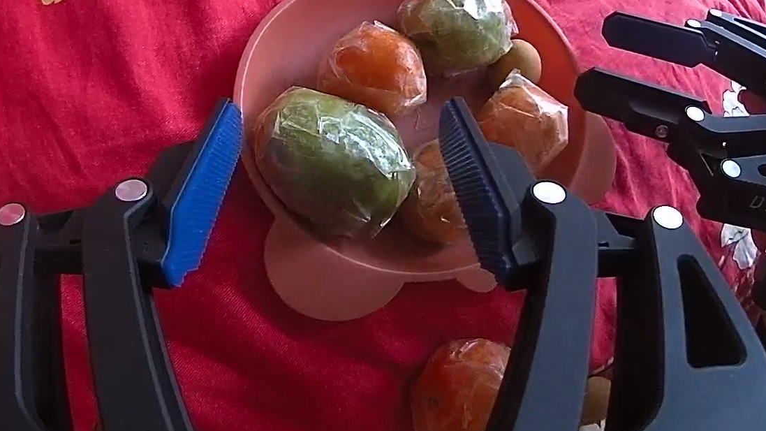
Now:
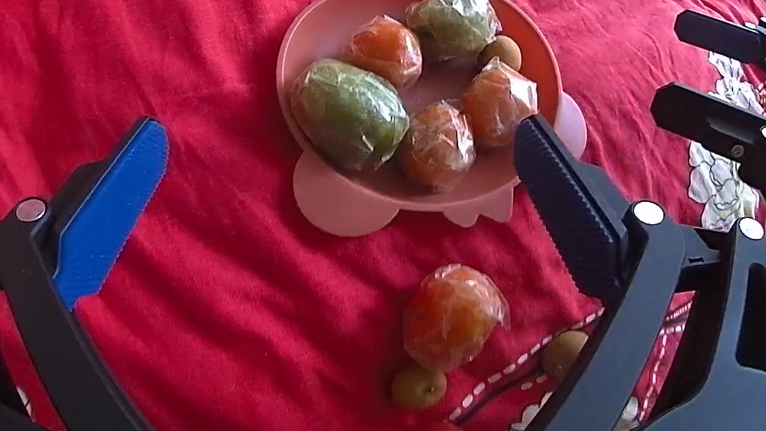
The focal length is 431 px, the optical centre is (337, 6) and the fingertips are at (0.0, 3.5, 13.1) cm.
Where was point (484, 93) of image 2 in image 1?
[507, 124]
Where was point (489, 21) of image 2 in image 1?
[505, 23]
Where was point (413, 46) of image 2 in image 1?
[415, 65]
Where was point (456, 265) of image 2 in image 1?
[474, 340]
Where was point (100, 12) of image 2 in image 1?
[9, 27]
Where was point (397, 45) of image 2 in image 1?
[395, 66]
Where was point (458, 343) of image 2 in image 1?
[479, 429]
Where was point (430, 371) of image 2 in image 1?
out of view
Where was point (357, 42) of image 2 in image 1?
[341, 62]
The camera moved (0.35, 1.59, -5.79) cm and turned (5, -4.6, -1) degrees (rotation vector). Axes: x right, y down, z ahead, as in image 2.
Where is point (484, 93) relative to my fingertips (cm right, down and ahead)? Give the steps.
In image 1: (507, 124)
Lens distortion: noticeable, but triangulation still works here
Without the rotation = (507, 124) rotated by (-5, 4.6, 1) degrees = (552, 174)
Parallax in y = 174 − 93 = 81 px
Pixels from centre = 174 − 6 = 168 px
Depth = (focal length × move down − pixels from centre × move ahead) ÷ parallax = (431 × 1.59 − 168 × (-5.79)) ÷ 81 = (685.29 − (-972.72)) ÷ 81 = 1658.01 ÷ 81 = 20.5 cm
Right of the camera ≈ 7.4 cm
Down from the camera ≈ 4.4 cm
From the fingertips = (right, down, depth) − fingertips = (7.4, 4.4, 20.5) − (0.0, 3.5, 13.1) = (7.4, 0.9, 7.4) cm
Between the fingers? no
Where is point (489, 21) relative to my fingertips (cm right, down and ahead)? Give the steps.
In image 1: (505, 23)
Lens distortion: small
Without the rotation = (505, 23) rotated by (-5, 4.6, 1) degrees = (547, 66)
Parallax in x = 547 − 489 = 58 px
Pixels from centre = 547 − 337 = 210 px
Depth = (focal length × move right − pixels from centre × move ahead) ÷ parallax = (431 × 0.35 − 210 × (-5.79)) ÷ 58 = (150.85 − (-1215.9)) ÷ 58 = 1366.75 ÷ 58 = 23.6 cm
Right of the camera ≈ 8.7 cm
Down from the camera ≈ 0.9 cm
From the fingertips = (right, down, depth) − fingertips = (8.7, 0.9, 23.6) − (0.0, 3.5, 13.1) = (8.7, -2.6, 10.5) cm
Between the fingers? no
